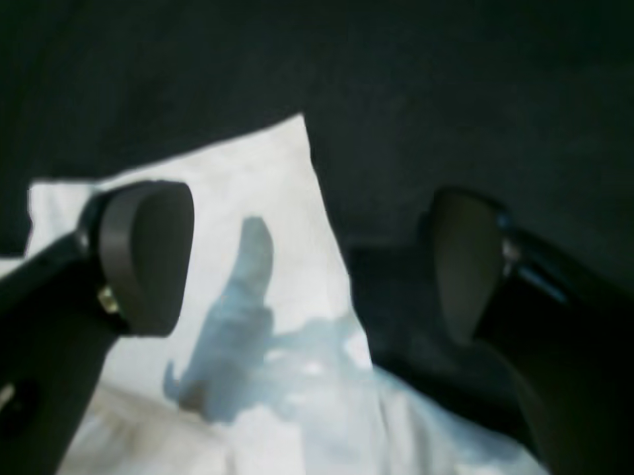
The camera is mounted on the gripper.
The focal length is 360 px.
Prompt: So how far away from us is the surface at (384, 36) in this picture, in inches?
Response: ~6.6 in

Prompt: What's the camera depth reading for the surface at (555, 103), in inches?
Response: ~6.1 in

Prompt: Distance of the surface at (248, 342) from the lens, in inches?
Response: ~7.2 in

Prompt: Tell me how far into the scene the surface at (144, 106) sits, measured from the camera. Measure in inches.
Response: ~7.6 in

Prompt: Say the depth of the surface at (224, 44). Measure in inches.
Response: ~7.2 in

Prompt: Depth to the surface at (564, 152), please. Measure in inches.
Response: ~6.1 in

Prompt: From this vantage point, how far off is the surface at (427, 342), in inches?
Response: ~6.7 in

